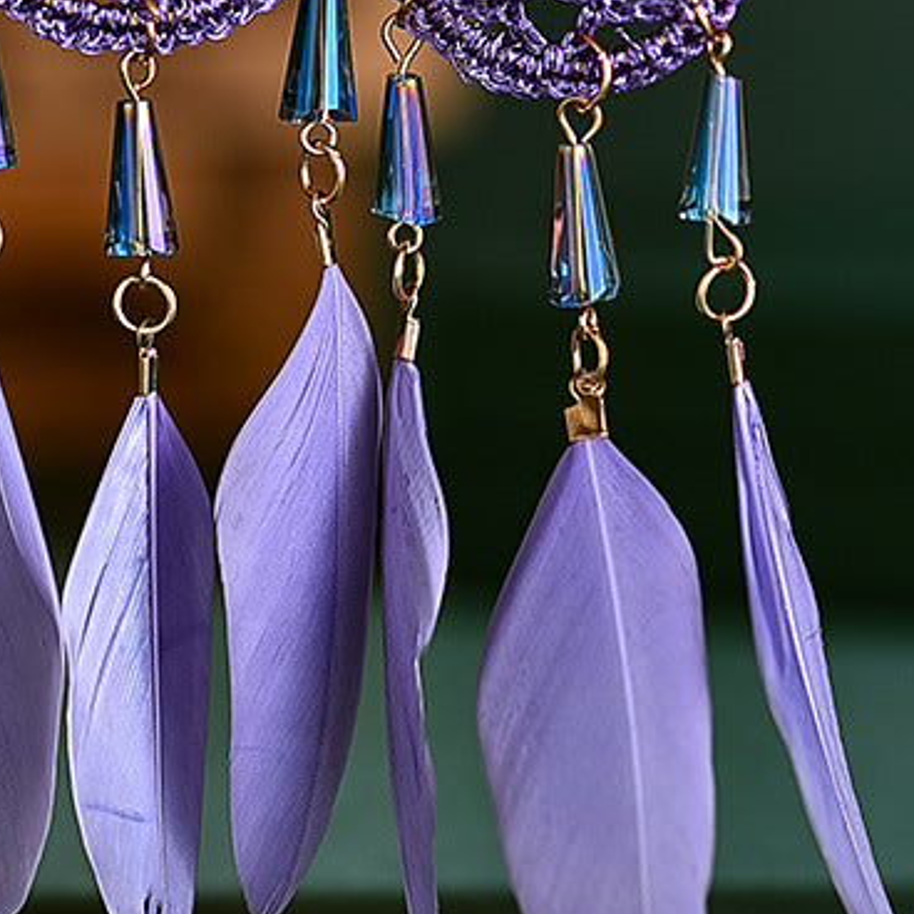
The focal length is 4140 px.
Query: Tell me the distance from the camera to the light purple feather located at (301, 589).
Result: 307 millimetres.
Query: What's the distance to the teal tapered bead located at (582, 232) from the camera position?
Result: Close to 303 millimetres.
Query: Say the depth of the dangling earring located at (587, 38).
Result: Its depth is about 301 millimetres.
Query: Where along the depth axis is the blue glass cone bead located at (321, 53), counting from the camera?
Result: About 303 millimetres.
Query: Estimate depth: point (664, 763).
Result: 292 millimetres, roughly.
